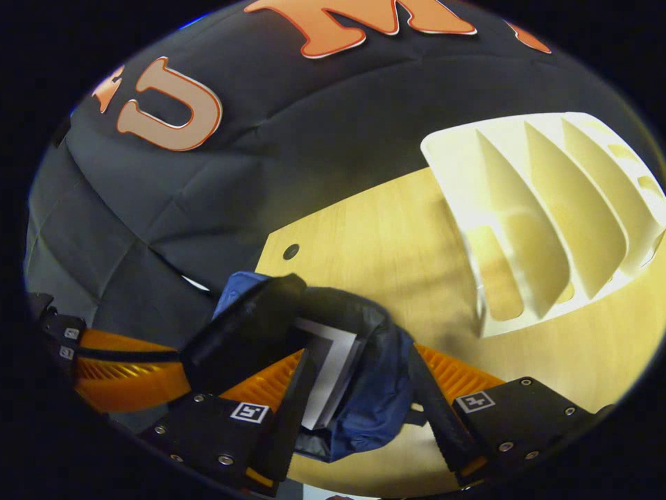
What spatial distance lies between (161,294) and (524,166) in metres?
1.109

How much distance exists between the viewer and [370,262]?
1.406 ft

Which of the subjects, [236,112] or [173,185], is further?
[173,185]

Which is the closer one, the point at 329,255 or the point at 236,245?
the point at 329,255

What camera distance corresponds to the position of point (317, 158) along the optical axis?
0.474m

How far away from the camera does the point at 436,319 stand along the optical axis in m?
0.290

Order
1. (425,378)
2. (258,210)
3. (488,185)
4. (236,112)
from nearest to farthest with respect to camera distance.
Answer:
(425,378)
(488,185)
(236,112)
(258,210)

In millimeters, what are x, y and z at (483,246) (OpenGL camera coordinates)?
(241, 7, -301)

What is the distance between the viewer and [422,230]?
1.318 feet

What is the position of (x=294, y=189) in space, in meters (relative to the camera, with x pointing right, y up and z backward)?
(-0.103, 0.180, -0.565)

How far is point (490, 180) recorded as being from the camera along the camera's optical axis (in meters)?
0.255

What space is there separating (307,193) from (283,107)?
0.909 ft

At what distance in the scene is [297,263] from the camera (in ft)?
1.818

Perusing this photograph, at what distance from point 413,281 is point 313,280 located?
22.2 cm

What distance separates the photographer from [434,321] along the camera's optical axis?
0.948ft

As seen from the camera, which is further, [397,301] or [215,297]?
[215,297]

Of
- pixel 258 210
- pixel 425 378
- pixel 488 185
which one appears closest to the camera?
pixel 425 378

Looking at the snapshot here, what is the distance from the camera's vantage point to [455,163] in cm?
25.2

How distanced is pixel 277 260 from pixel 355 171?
0.341m

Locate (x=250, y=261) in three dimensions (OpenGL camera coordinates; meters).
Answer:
(-0.294, -0.044, -0.752)

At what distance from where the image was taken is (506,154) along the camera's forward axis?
178mm

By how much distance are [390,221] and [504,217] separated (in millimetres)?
241

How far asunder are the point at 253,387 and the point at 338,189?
0.548 metres
